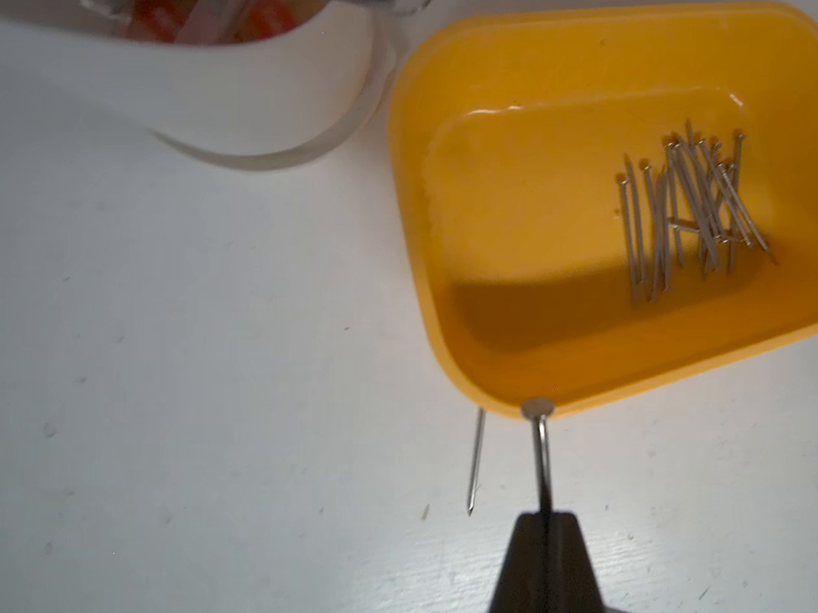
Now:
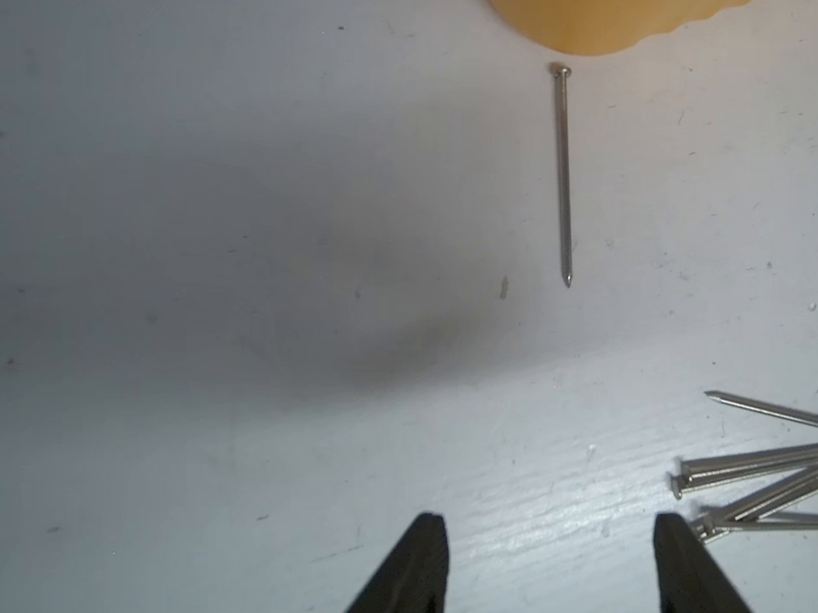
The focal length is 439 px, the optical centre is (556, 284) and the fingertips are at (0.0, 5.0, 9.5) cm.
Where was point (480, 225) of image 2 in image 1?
[416, 471]
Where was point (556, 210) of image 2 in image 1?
[470, 464]
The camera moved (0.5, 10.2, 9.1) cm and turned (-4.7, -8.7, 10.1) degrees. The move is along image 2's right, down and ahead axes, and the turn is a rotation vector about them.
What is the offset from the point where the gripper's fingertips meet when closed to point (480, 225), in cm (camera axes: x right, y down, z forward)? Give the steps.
In image 1: (416, 471)
Lens distortion: small, but non-square pixels can throw off triangulation
Depth ≈ 16.1 cm
Right of the camera ≈ -2.8 cm
Down from the camera ≈ -2.0 cm
From the fingertips = (right, down, depth) - fingertips = (-2.8, -2.0, 16.1) - (0.0, 5.0, 9.5) = (-2.8, -7.0, 6.6) cm
Would closing now pinch that exact spot? no
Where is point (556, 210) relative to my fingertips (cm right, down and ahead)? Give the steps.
In image 1: (470, 464)
Lens distortion: small, but non-square pixels can throw off triangulation
Depth ≈ 16.5 cm
Right of the camera ≈ 0.0 cm
Down from the camera ≈ -2.6 cm
From the fingertips = (right, down, depth) - fingertips = (0.0, -2.6, 16.5) - (0.0, 5.0, 9.5) = (0.0, -7.6, 7.0) cm
Would closing now pinch that exact spot? no
